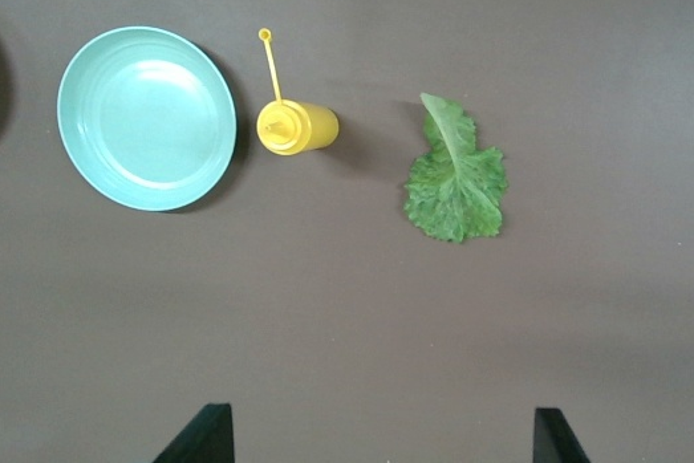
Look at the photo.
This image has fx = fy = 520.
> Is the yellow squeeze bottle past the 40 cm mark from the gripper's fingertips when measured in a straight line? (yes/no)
No.
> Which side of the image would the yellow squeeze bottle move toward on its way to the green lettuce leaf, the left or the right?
right
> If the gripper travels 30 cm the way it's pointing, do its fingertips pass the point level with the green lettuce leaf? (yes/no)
No.
